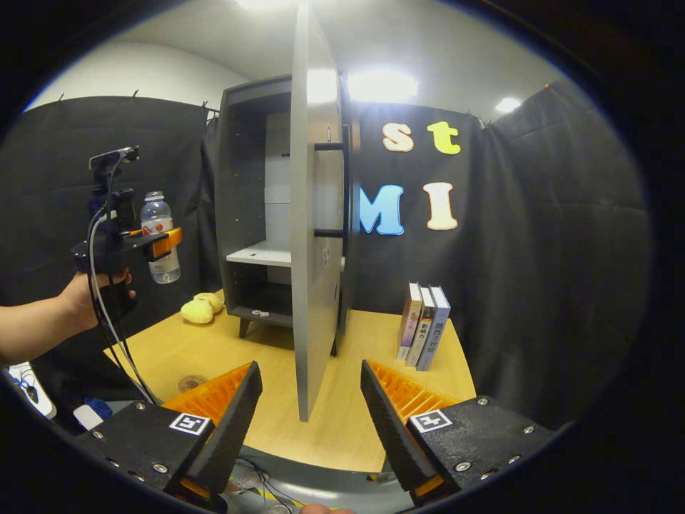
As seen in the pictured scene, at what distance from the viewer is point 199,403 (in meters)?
0.07

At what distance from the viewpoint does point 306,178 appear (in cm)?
16.7

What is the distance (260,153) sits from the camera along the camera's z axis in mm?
689

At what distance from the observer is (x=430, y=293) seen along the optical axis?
23.99 inches

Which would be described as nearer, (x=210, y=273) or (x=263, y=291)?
(x=263, y=291)

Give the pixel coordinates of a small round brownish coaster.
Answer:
(191, 383)

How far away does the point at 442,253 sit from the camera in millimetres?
1132

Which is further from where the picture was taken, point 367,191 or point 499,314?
point 367,191

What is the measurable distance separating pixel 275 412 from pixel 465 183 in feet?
4.63

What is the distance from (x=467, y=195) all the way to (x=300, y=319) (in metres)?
1.25

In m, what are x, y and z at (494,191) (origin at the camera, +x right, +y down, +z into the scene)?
(0.818, -0.388, 0.973)

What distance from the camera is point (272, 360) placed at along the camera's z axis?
57.3cm

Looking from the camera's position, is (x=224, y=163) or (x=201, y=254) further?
(x=201, y=254)

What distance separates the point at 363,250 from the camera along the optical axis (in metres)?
1.19

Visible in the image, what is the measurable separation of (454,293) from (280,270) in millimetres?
911

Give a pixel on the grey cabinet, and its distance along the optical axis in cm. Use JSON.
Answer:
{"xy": [240, 207], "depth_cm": 64.1}

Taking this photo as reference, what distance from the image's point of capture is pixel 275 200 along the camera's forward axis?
2.515 feet

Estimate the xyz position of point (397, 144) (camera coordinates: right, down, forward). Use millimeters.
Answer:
(348, -742, 1174)

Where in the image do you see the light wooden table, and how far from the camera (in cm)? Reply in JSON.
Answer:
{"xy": [351, 421], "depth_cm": 38.1}

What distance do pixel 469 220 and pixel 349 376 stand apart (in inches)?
41.78
